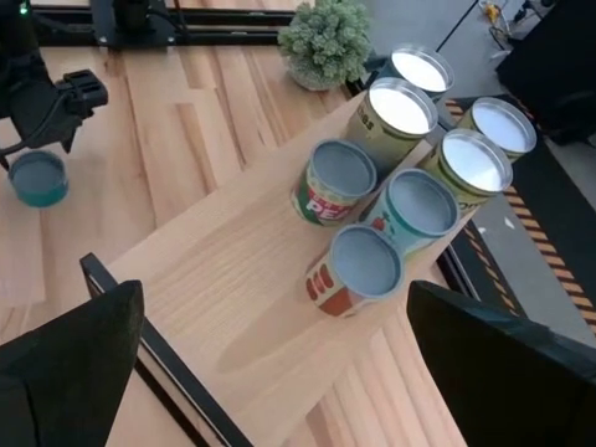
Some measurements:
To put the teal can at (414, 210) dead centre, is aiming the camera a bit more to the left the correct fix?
no
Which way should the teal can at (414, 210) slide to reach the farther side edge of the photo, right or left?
left
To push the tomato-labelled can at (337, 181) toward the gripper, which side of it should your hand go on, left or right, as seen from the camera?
right
